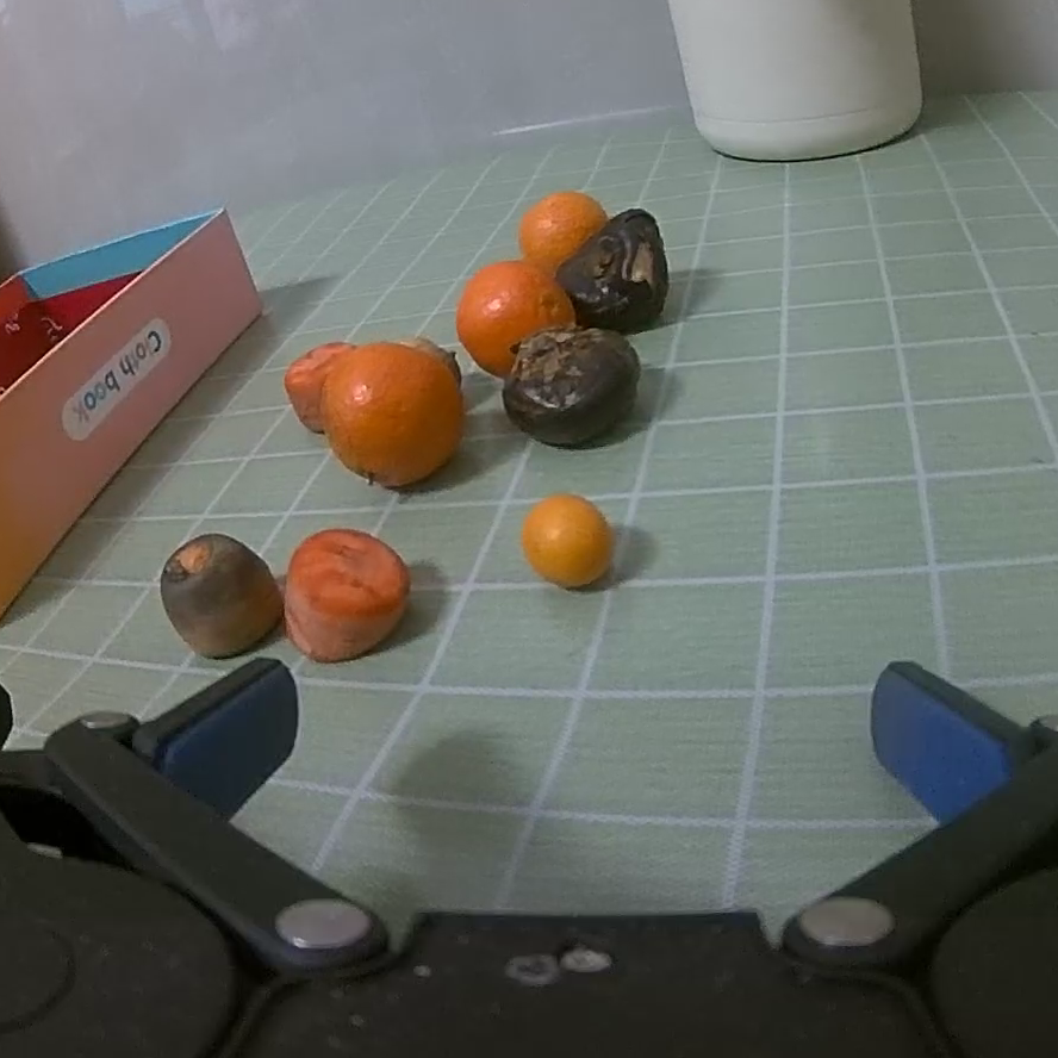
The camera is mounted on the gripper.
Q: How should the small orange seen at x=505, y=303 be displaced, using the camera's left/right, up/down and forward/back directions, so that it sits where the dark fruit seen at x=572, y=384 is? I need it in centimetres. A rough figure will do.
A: right: 2 cm, then down: 3 cm, then back: 3 cm
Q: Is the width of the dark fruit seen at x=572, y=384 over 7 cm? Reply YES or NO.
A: NO
